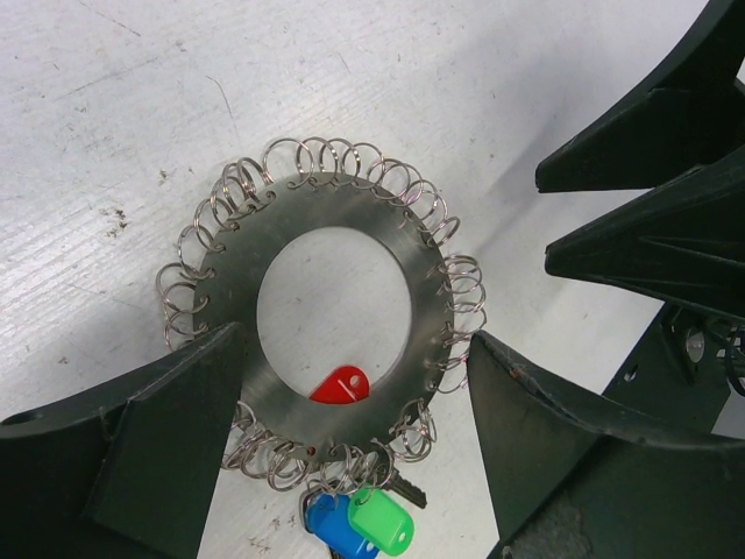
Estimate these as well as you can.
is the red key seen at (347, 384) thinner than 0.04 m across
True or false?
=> true
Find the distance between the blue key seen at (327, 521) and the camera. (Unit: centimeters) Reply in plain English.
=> In this image, the depth of the blue key seen at (327, 521) is roughly 21.4 cm.
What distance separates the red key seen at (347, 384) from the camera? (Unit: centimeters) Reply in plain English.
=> The camera is separated from the red key seen at (347, 384) by 22.7 cm.
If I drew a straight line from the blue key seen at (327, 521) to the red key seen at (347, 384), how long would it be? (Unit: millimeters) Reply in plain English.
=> distance from the blue key seen at (327, 521) to the red key seen at (347, 384) is roughly 63 mm
